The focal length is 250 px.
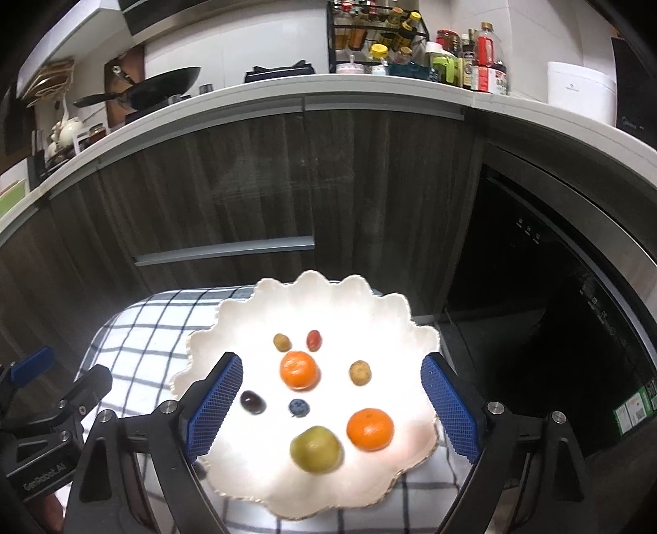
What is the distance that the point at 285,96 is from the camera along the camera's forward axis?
400mm

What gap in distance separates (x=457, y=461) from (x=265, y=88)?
65.3 centimetres

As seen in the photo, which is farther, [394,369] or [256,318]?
[256,318]

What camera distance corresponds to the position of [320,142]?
0.477m

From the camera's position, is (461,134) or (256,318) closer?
(256,318)

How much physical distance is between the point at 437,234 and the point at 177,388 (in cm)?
67.2

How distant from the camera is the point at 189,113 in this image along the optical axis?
376mm

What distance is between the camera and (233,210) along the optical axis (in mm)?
569

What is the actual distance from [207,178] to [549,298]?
2.434ft

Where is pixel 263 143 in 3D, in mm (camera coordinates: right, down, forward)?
(-148, -298, 470)

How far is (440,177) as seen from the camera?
536 millimetres

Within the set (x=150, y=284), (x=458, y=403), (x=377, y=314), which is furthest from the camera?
(x=150, y=284)

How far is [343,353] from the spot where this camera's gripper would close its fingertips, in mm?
194

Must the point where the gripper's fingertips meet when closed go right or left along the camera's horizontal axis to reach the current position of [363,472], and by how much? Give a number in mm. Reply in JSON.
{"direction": "right", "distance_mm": 29}

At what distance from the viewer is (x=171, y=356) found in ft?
1.028

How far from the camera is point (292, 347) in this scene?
0.324 m

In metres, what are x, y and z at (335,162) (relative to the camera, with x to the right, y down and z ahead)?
(0.007, -0.263, 0.511)

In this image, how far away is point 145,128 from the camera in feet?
1.217

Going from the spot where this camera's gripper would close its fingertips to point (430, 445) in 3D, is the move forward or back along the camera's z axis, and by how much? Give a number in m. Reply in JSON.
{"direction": "forward", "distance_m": 0.036}

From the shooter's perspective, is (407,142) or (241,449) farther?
(407,142)

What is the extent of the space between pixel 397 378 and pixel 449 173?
0.503 metres

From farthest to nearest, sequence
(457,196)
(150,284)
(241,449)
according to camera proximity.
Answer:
(150,284) > (457,196) > (241,449)

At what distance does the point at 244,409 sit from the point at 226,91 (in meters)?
0.547

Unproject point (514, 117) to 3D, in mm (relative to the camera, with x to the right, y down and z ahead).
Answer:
(331, -300, 293)

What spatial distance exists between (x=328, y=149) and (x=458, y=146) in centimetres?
30.9

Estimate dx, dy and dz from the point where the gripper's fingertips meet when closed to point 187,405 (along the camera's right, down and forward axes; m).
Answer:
(-0.050, 0.005, -0.061)

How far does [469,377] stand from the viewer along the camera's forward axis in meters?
0.620
